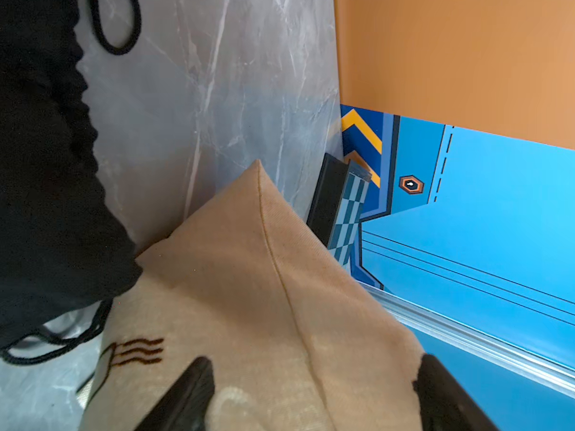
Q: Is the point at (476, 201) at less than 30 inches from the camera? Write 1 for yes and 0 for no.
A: 1
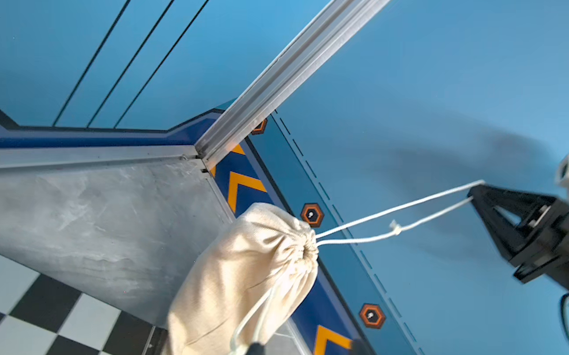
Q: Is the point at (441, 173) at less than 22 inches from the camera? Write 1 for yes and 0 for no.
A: 1
